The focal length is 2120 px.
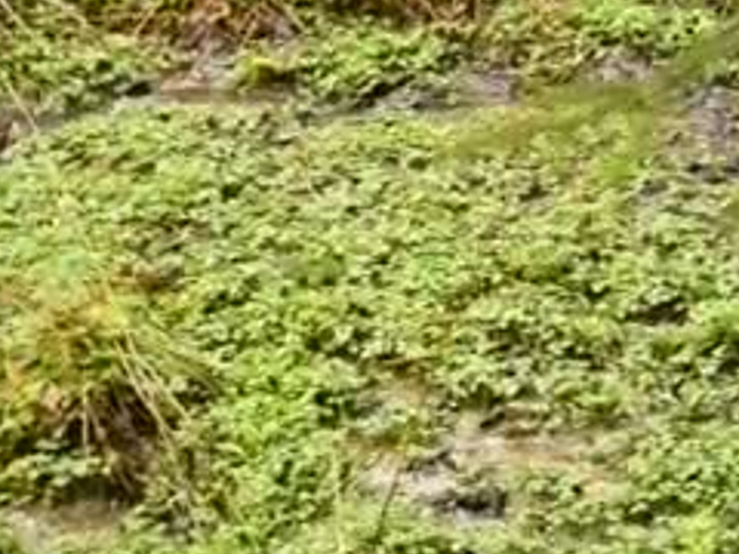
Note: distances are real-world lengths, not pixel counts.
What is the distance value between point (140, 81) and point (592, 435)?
2.30 meters

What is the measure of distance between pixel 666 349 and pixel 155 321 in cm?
112

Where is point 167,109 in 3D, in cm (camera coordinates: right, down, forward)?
(-56, -47, 591)

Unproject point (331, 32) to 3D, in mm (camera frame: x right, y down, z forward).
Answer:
(-115, -730, 6304)

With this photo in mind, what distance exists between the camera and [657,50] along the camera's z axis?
590cm

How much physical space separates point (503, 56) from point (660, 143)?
2.92 ft

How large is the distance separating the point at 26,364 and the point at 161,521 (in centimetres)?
55

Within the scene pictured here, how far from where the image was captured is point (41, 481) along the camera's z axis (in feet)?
14.0

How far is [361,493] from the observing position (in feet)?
13.6

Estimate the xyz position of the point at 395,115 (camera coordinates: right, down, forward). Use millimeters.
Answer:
(72, -447, 5842)

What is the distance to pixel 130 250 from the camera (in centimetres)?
510

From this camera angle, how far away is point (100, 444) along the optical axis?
4.29m

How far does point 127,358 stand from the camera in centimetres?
440

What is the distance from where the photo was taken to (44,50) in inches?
245

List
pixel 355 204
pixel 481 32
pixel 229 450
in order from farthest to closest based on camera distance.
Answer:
pixel 481 32
pixel 355 204
pixel 229 450

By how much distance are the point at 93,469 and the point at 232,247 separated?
38.5 inches

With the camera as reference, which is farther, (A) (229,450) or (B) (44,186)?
(B) (44,186)

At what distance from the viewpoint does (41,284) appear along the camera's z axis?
4.86 meters

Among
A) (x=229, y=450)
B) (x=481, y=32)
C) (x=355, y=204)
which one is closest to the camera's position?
(x=229, y=450)

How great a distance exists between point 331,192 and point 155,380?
110cm

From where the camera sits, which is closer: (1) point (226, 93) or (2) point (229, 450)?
(2) point (229, 450)

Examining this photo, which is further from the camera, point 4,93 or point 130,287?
point 4,93

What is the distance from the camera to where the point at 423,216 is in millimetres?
5172
